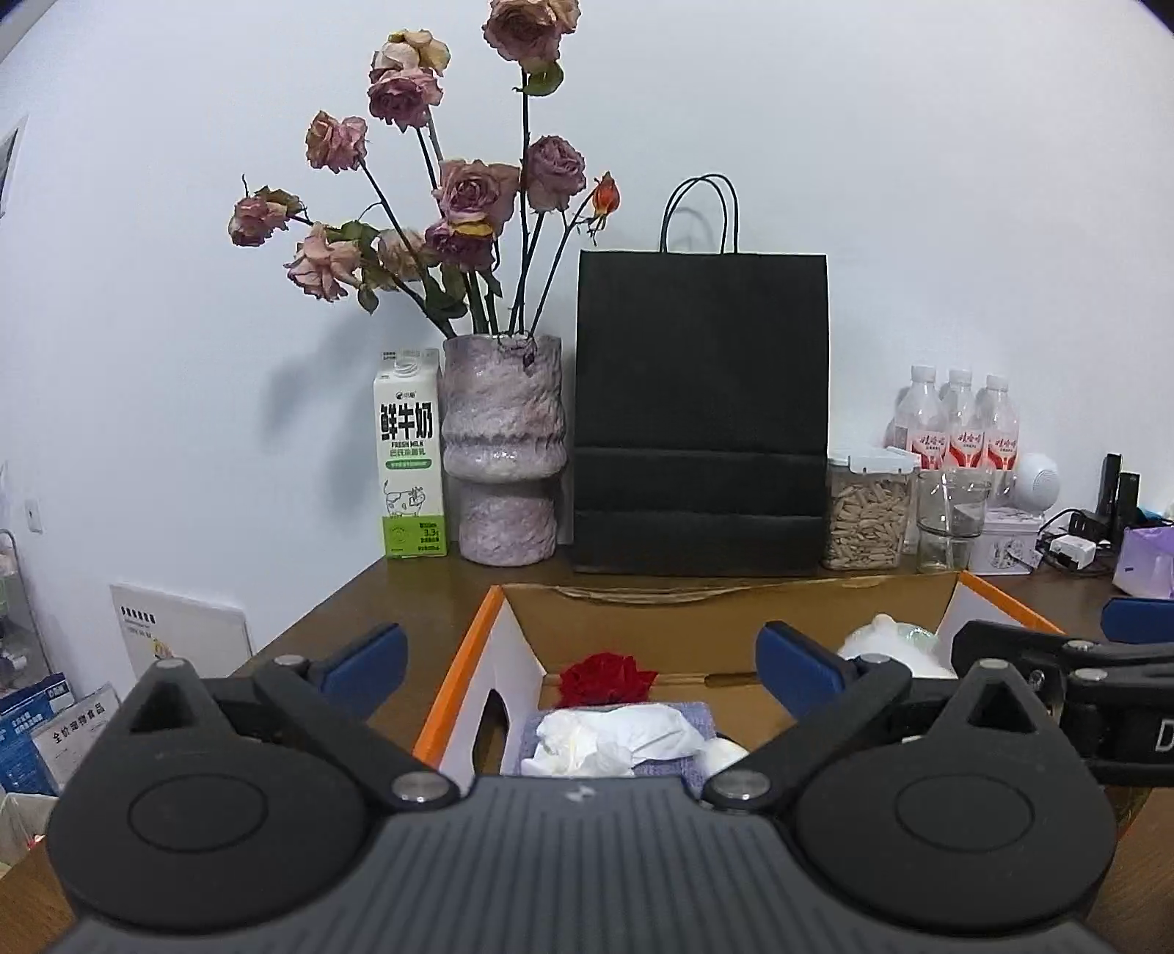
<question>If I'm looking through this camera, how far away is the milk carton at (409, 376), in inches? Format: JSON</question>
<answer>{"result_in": 22.6}</answer>
